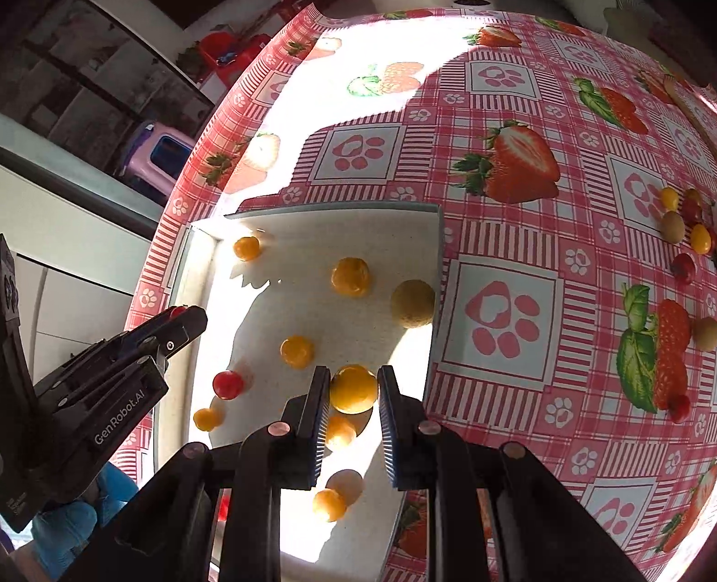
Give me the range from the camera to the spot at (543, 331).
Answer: It's about 14.0 centimeters away.
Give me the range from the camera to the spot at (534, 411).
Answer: It's about 12.9 centimeters away.
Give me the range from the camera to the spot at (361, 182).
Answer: It's about 21.2 centimeters away.
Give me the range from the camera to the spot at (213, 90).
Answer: It's about 143.2 centimeters away.
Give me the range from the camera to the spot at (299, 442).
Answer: It's about 7.1 centimeters away.
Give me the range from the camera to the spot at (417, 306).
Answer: It's about 15.0 centimeters away.
